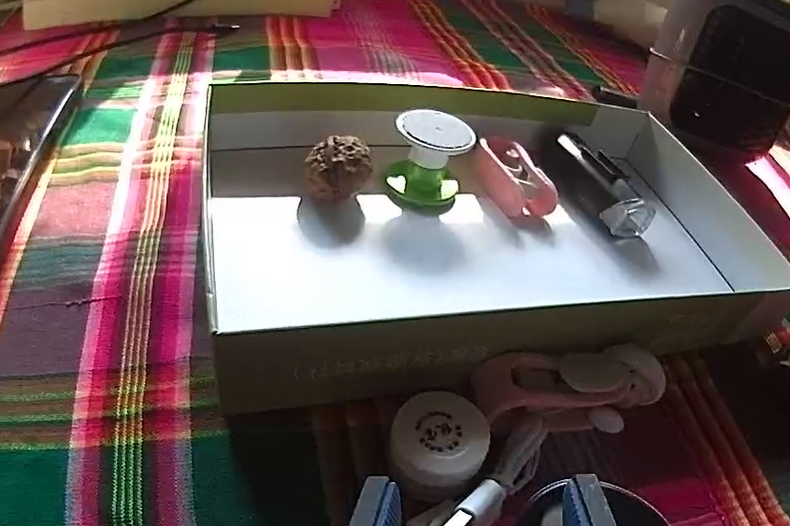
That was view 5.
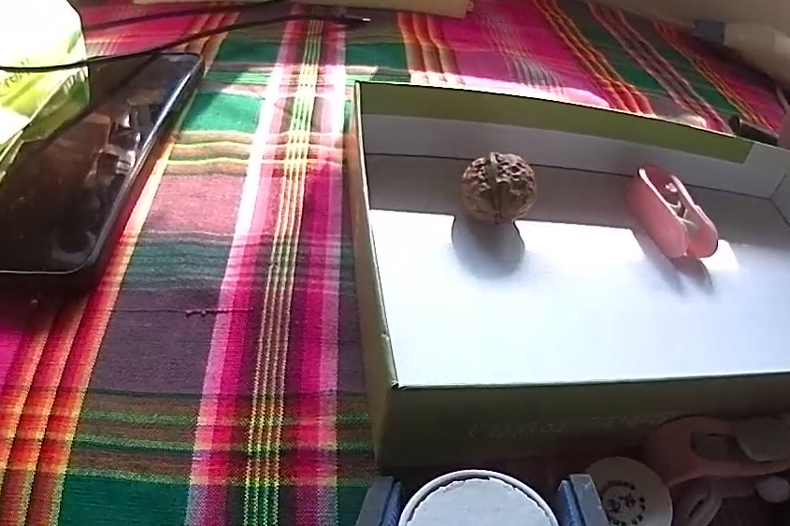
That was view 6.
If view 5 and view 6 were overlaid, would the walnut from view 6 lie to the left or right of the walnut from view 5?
Right.
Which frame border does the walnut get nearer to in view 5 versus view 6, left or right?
Left.
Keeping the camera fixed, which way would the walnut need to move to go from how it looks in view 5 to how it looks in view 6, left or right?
Right.
